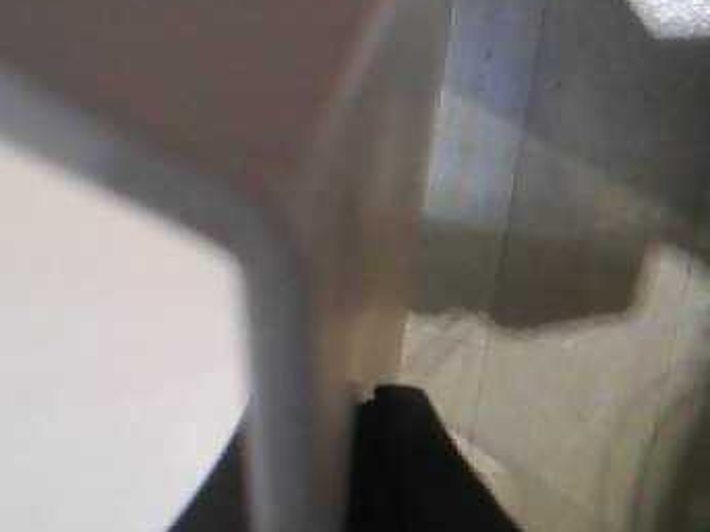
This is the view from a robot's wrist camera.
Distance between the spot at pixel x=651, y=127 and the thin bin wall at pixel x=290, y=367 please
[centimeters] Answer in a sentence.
The distance from the spot at pixel x=651, y=127 to the thin bin wall at pixel x=290, y=367 is 61.7 centimeters.
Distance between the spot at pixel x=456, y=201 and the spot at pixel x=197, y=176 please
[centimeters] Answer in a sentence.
The distance from the spot at pixel x=456, y=201 to the spot at pixel x=197, y=176 is 62.9 centimeters.
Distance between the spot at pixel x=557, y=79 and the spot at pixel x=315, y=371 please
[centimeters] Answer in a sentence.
The distance from the spot at pixel x=557, y=79 to the spot at pixel x=315, y=371 is 59.0 centimeters.
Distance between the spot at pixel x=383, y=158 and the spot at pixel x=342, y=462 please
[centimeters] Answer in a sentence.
The distance from the spot at pixel x=383, y=158 to the spot at pixel x=342, y=462 is 4.8 centimeters.
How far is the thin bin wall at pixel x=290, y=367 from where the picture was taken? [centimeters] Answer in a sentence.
The thin bin wall at pixel x=290, y=367 lies at roughly 8.0 centimeters from the camera.
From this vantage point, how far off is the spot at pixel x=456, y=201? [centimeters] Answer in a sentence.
From the viewpoint of this photo, the spot at pixel x=456, y=201 is 69.0 centimeters away.
